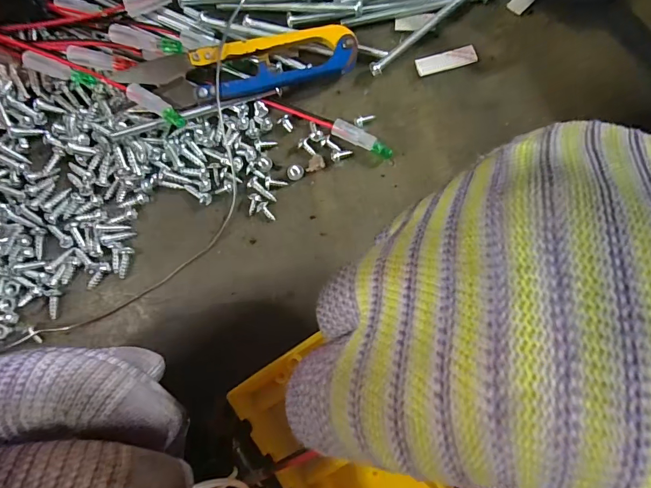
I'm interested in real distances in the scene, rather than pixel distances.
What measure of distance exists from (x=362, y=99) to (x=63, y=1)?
0.136m

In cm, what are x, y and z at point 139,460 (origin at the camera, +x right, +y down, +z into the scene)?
(-4.3, 5.0, 9.3)

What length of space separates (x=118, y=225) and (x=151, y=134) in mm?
42

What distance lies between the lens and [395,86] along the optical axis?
0.170 m

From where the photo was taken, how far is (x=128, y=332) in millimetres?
174

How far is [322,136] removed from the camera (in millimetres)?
168

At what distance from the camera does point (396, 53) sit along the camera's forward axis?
0.166 m

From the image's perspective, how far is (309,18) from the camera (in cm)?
16.8

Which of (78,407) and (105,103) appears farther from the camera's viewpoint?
(105,103)

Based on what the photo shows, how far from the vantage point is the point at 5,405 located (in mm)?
96

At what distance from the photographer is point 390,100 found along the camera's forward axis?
0.557ft

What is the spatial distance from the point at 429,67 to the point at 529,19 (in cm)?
4.7

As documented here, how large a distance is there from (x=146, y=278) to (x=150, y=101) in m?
0.074

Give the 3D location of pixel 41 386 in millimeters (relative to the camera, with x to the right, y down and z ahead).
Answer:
(-70, 35, 98)

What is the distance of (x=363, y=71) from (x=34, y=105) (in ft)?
0.471

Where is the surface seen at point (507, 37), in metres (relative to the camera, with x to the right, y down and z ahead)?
(0.076, -0.087, 0.168)

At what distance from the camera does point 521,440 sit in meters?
0.108

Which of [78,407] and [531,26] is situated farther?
[531,26]

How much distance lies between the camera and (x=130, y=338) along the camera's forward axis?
0.571ft

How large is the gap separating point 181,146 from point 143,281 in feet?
0.200

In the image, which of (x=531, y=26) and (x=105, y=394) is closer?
(x=105, y=394)
